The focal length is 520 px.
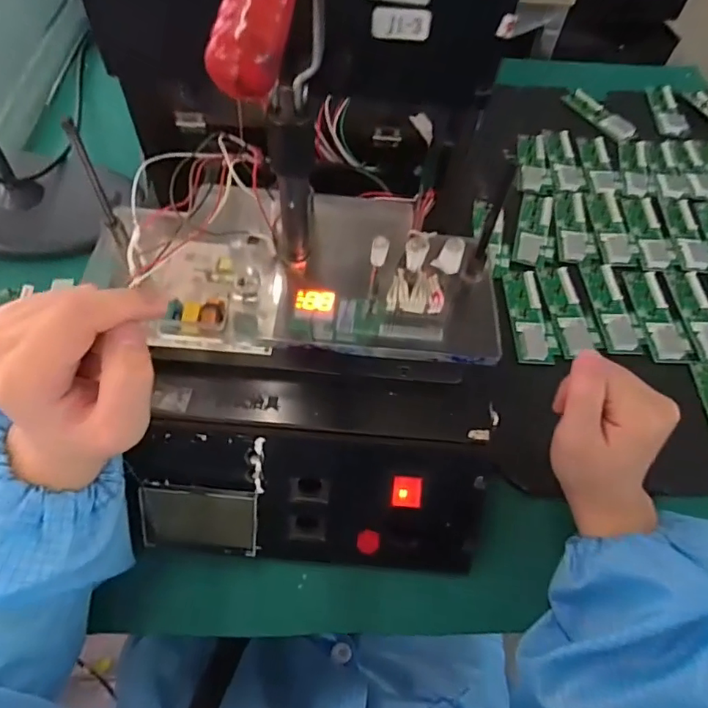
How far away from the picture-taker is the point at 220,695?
467 millimetres

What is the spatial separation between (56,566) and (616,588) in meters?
0.298

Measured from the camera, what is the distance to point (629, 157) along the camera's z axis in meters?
0.598

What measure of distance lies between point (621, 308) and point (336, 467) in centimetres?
31.2

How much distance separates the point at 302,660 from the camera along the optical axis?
0.490 metres

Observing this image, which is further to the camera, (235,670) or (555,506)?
(235,670)

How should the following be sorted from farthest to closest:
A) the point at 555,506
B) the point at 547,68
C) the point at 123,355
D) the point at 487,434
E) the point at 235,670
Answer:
the point at 547,68, the point at 235,670, the point at 555,506, the point at 487,434, the point at 123,355

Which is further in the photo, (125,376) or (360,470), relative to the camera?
(360,470)

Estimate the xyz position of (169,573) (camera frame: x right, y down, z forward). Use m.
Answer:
(-0.119, 0.142, 0.338)

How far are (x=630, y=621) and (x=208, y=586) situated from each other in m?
0.255

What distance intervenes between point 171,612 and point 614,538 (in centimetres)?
28.0

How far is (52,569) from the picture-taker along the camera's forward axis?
0.834ft

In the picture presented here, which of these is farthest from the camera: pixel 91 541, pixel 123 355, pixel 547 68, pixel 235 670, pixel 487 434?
pixel 547 68

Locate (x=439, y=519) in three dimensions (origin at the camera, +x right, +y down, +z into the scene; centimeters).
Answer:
(5.5, 10.6, 33.6)

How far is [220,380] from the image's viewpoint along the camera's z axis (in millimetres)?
330

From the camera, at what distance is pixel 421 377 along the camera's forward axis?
1.082 ft

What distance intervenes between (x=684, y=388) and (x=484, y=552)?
0.229m

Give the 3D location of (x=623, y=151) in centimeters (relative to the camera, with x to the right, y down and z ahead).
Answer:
(31.0, -23.3, 60.3)

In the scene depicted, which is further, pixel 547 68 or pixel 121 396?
pixel 547 68

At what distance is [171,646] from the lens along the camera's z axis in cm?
48.6

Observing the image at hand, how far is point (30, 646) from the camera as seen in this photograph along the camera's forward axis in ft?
0.926

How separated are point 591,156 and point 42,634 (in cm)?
65.7

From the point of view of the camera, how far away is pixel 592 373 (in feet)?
0.980
